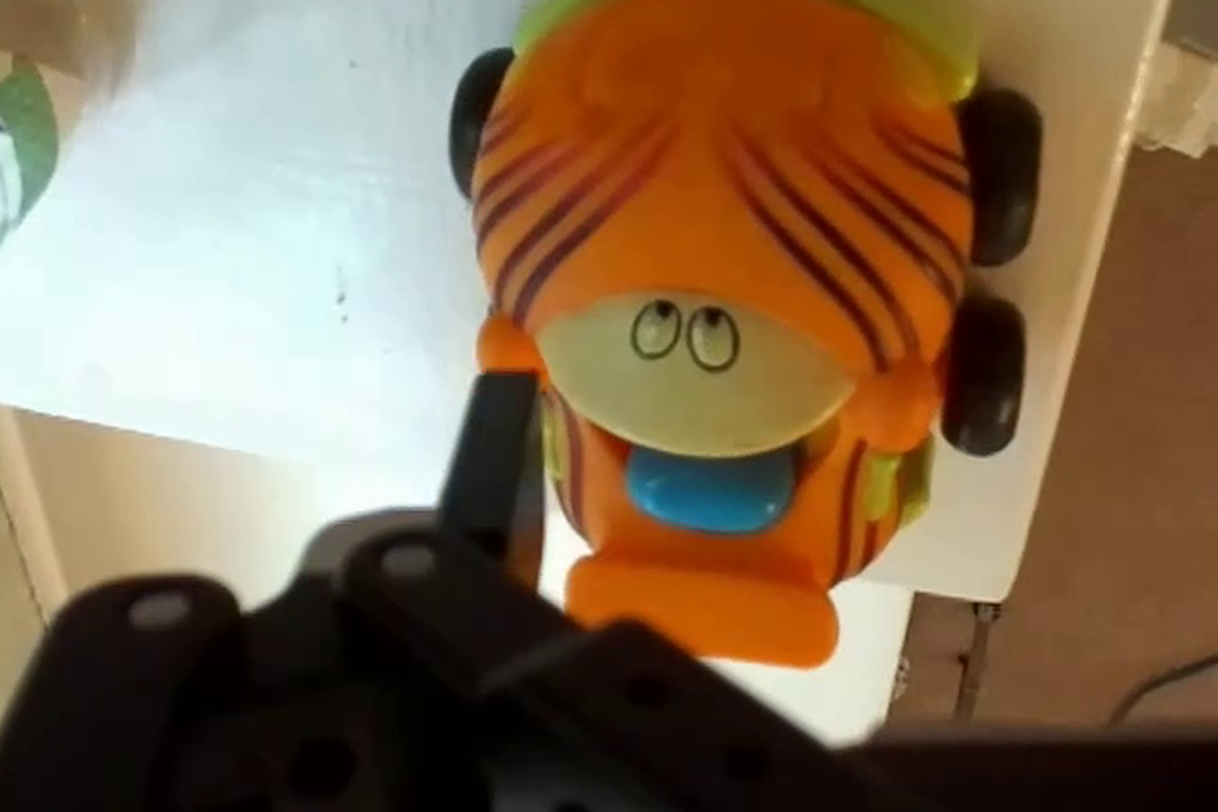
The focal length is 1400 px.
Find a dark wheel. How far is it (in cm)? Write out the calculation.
Location: (988, 328)
Edge pixels: (976, 456), (992, 297)
Size in the image = √((992 - 976)² + (456 - 297)²) = 160 px
Real size ≈ 2.8 cm
Distance from the camera = focal length · real size / size in the image = 1400 · 2.8 / 160 = 24.5 cm
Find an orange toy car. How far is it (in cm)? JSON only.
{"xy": [742, 166], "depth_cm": 19.5}
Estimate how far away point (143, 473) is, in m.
0.689
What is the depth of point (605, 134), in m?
0.199
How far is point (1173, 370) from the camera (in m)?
1.571
